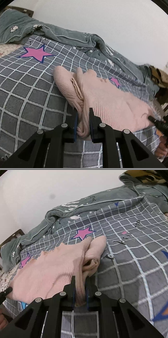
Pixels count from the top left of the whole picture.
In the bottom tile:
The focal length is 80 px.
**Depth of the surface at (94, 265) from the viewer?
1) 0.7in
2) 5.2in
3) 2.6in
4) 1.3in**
2

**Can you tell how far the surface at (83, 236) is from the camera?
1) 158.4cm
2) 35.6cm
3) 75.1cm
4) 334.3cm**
2

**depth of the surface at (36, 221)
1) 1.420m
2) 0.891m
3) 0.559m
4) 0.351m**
2

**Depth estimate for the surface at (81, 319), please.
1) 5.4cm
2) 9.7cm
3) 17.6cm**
2

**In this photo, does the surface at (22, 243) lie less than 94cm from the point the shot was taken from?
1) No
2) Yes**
2

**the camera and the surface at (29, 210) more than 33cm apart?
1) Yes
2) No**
1

